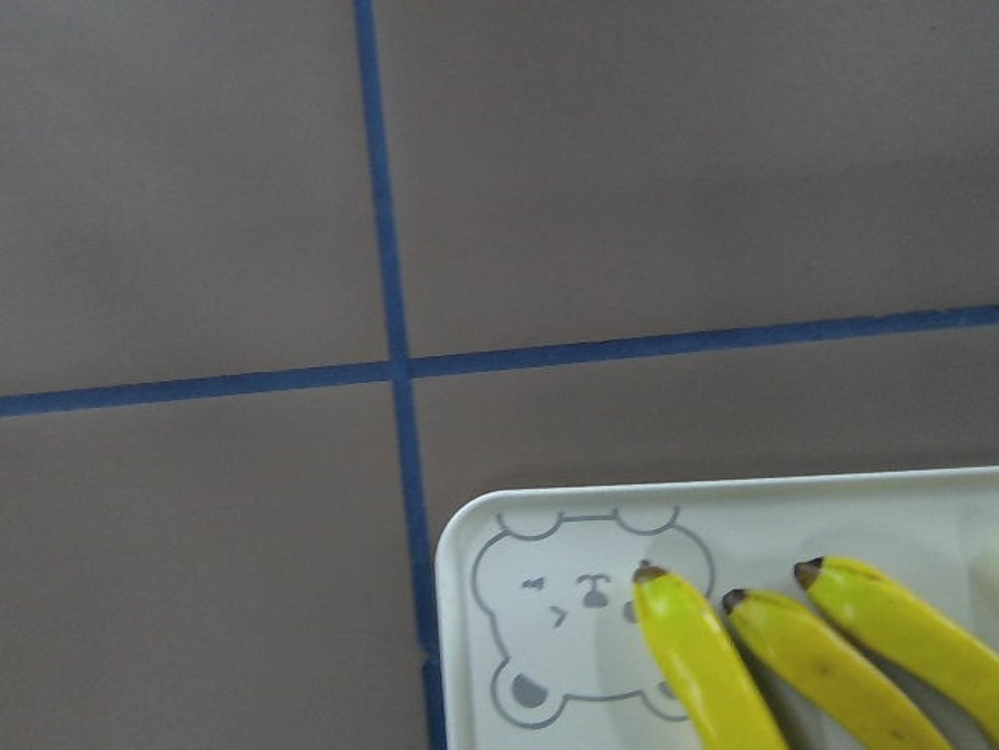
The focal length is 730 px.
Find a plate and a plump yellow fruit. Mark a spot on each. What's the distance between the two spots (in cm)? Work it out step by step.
Plate: pixel (547, 664), depth ≈ 33.8 cm
Plump yellow fruit: pixel (698, 660), depth ≈ 30.7 cm
Offset in the image plane ≈ 6.4 cm
Depth offset = 33.8 - 30.7 = 3.1 cm
Straight-line distance = √(offset in the image plane² + depth offset²) = √(6.4² + 3.1²) = 7.1 cm
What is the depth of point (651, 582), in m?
0.320
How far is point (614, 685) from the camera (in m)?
0.337
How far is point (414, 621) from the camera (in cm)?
34.2
